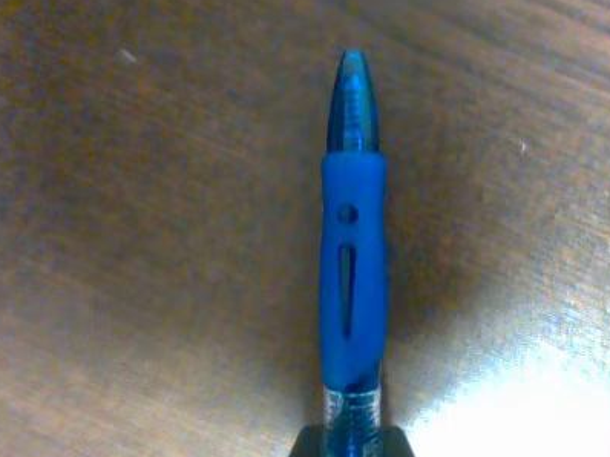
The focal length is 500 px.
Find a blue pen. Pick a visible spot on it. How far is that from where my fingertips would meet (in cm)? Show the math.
Where the fingertips would meet: at (353, 448), depth ≈ 9.5 cm
Blue pen: at (353, 166), depth ≈ 8.4 cm
Ahead = object depth − fingertip depth = 8.4 − 9.5 = -1.1 cm
Right of the fingertips ≈ 0.0 cm
Down from the fingertips ≈ -5.2 cm
Straight-line distance = √(ahead² + right² + down²) = √((-1.1)² + 0.0² + (-5.2)²) = 5.3 cm
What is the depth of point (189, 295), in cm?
10.0
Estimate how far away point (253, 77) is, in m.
0.091
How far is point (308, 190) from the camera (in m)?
0.094
